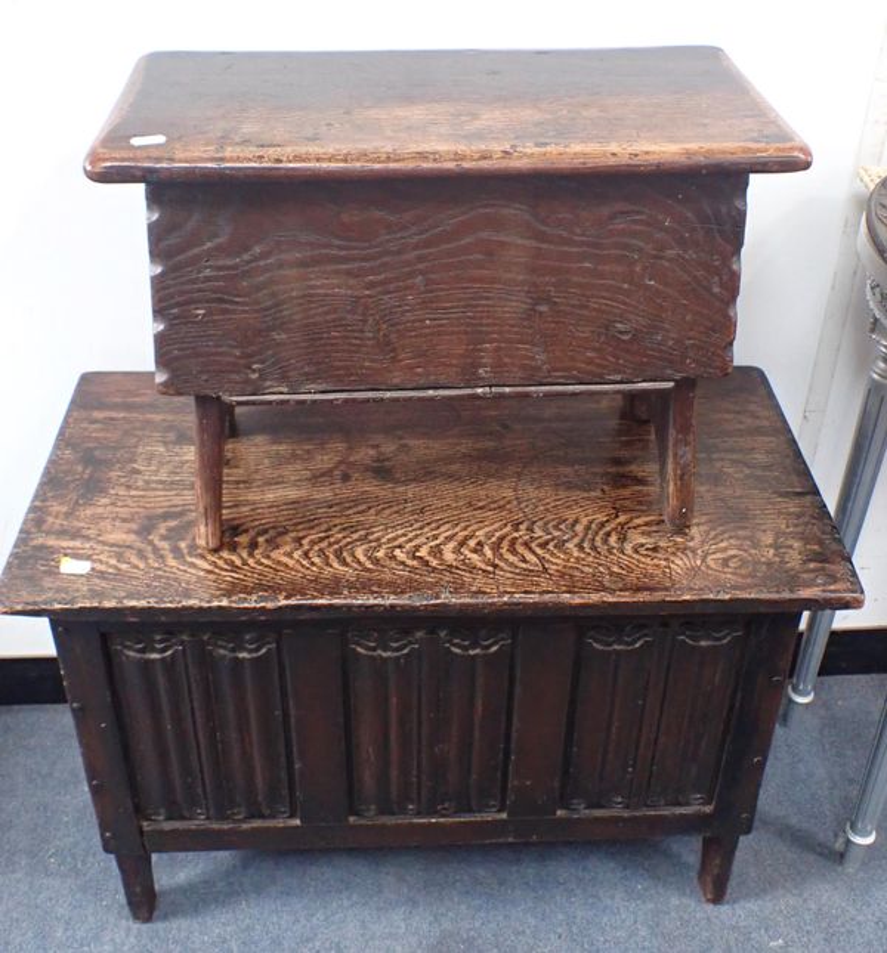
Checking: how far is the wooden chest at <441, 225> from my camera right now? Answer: 1.46 metres
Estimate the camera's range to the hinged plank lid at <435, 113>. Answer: 1.50 metres
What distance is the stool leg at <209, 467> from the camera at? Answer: 1.59 metres
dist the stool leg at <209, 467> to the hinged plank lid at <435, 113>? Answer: 0.36 metres
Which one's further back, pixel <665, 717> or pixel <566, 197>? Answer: pixel <665, 717>
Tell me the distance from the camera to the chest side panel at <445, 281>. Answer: 1.48 metres
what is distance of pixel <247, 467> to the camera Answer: 1.72 metres
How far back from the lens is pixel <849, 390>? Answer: 1.98 metres
